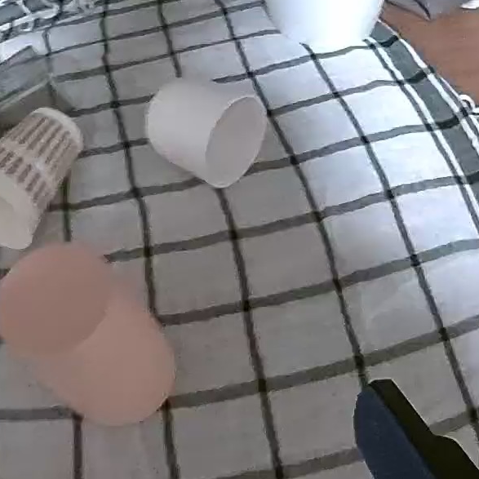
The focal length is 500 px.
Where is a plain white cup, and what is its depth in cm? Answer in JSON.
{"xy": [205, 126], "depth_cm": 31.4}
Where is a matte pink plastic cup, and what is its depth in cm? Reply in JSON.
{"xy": [91, 343], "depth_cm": 20.7}
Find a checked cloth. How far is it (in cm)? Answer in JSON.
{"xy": [382, 241], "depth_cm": 31.5}
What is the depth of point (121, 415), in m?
0.271
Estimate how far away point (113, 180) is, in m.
0.384
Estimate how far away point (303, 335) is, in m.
0.294
